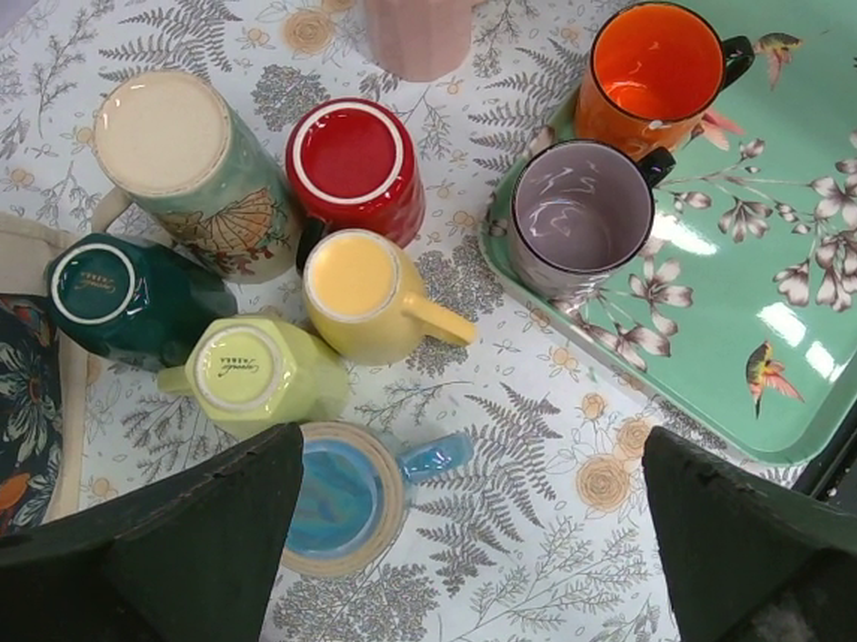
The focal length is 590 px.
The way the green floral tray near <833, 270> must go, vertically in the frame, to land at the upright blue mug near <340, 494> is down.
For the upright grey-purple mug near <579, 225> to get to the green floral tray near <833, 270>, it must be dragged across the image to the right.
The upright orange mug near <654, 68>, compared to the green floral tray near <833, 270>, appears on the left side in the image.
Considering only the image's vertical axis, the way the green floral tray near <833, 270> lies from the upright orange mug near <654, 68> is down.
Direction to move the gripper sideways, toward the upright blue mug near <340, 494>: left.
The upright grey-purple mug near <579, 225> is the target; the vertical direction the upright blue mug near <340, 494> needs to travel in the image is up.
